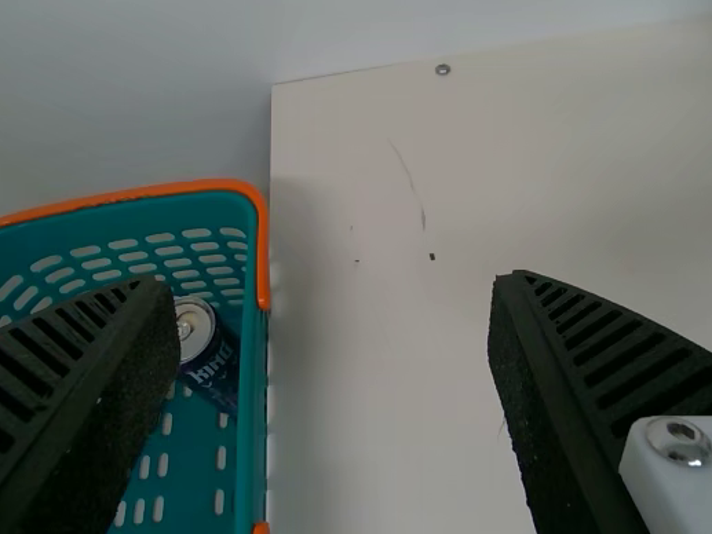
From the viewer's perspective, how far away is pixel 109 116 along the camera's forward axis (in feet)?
1.79

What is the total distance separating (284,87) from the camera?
1.718 ft

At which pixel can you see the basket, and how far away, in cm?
[263,226], 37.2 cm

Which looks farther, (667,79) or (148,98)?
(148,98)

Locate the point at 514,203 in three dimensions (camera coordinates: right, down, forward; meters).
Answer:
(0.126, -0.051, 0.423)

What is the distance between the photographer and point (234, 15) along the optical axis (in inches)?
18.12

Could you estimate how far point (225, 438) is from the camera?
0.51 meters

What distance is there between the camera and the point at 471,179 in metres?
0.44

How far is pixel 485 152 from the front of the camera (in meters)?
0.45

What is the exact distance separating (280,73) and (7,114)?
0.911 feet

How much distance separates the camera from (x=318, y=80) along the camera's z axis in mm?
522

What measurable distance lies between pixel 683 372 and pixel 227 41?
488mm

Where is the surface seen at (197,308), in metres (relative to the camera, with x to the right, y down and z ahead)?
(-0.117, 0.031, 0.403)

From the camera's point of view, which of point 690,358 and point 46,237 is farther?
point 46,237

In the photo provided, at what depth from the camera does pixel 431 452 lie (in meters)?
0.34

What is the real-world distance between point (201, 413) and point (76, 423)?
1.562ft

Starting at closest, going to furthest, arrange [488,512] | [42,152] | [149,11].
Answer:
[488,512], [149,11], [42,152]

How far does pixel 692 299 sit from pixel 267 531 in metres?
0.31
